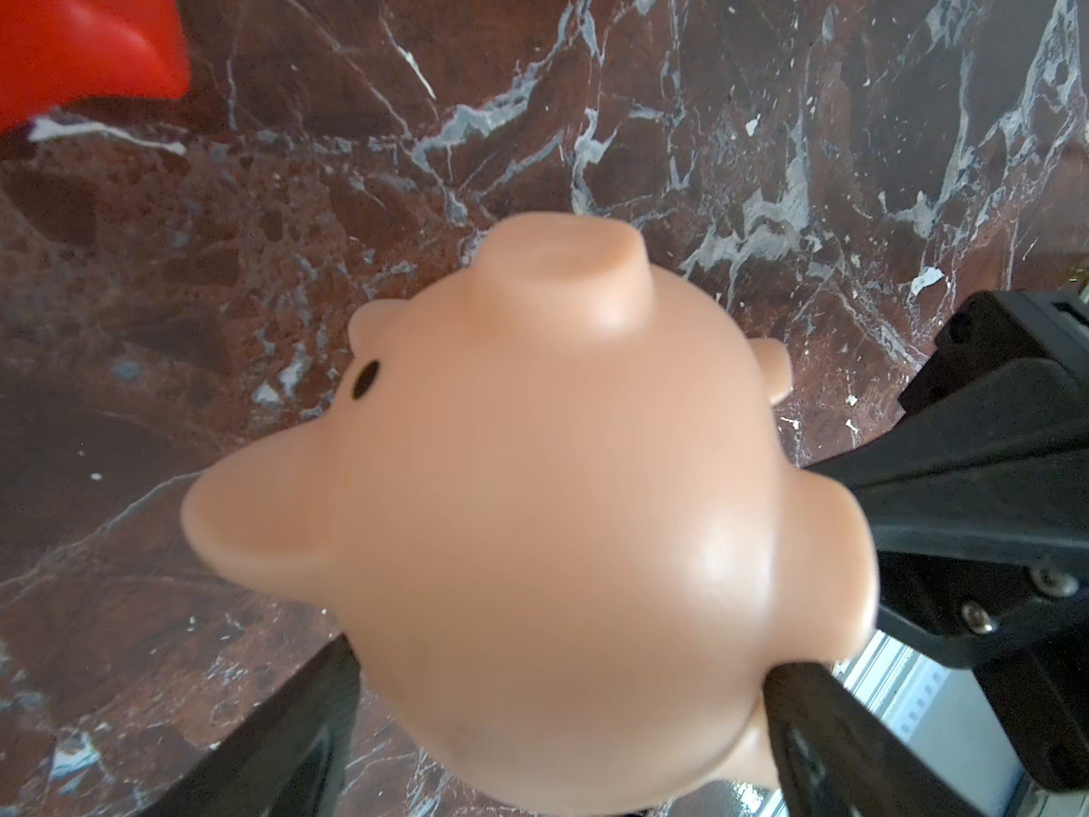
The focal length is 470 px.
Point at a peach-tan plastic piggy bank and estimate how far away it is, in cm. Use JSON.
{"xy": [559, 535], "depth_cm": 6.3}
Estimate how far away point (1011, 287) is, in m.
0.29
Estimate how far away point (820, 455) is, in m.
0.25
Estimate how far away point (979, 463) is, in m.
0.10
